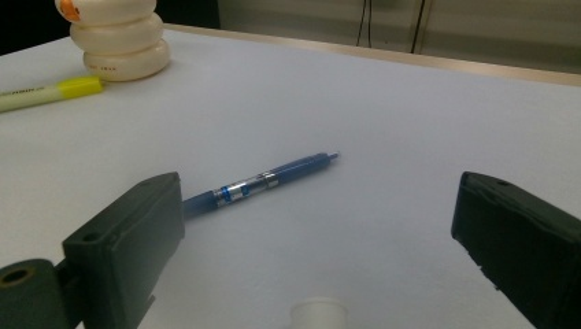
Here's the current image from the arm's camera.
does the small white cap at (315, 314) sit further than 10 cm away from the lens Yes
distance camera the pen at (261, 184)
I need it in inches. 7.9 in
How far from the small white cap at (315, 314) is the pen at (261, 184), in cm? 9.0 cm
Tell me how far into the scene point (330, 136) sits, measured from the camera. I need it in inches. 10.0 in
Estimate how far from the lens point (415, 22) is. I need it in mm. 1305 mm
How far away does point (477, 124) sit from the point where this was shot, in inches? 10.2 in
